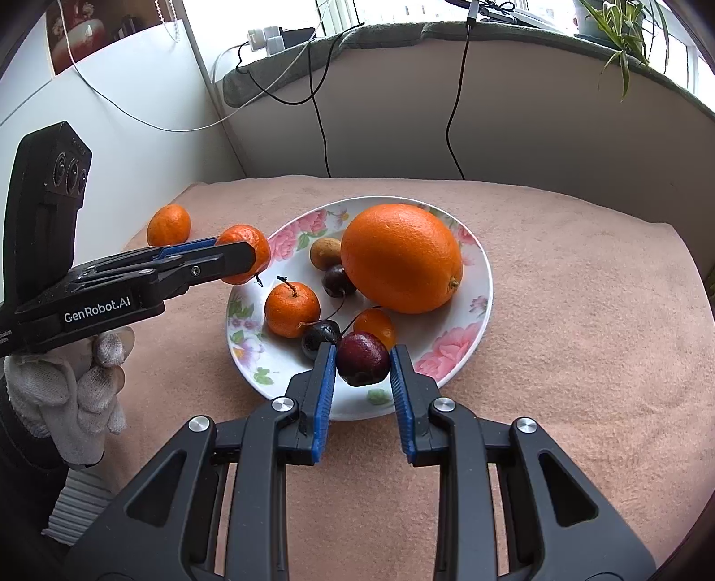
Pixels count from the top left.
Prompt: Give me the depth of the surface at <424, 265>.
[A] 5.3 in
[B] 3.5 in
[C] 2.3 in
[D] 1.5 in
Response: [A] 5.3 in

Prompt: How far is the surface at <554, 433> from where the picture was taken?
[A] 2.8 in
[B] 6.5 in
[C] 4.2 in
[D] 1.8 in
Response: [C] 4.2 in

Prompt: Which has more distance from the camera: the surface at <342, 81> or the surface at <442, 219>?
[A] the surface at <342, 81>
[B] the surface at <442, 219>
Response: [A] the surface at <342, 81>

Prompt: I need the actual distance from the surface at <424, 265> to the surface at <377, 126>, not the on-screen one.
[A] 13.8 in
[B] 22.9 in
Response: [A] 13.8 in

